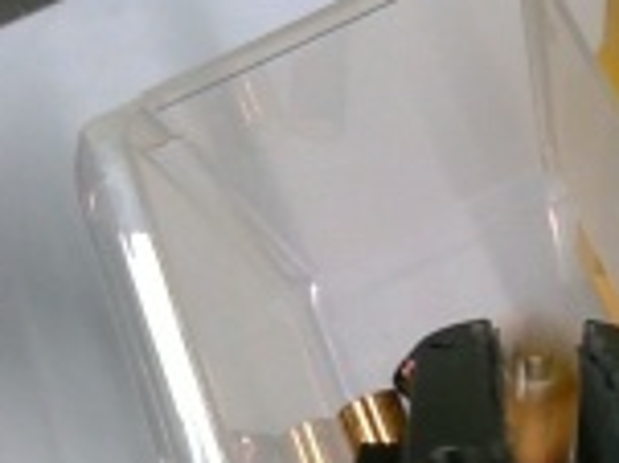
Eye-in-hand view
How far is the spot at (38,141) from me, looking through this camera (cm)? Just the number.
40.1
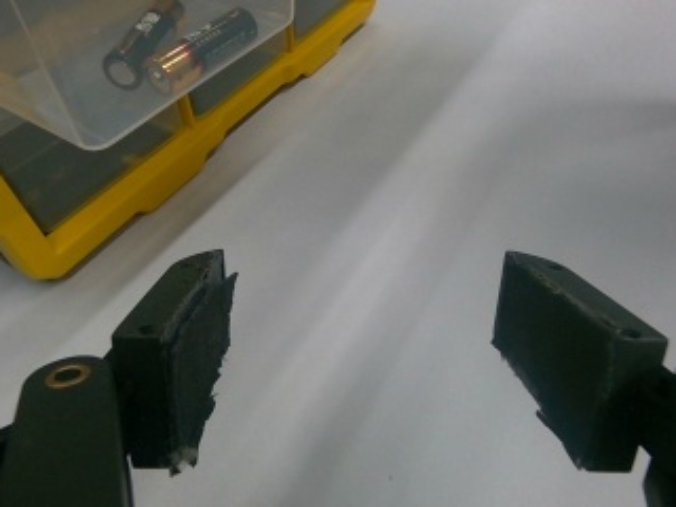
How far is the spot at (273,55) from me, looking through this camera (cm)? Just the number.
36.0
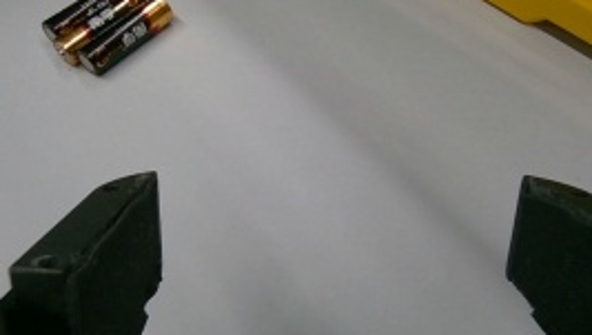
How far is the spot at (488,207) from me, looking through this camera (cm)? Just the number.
18.1
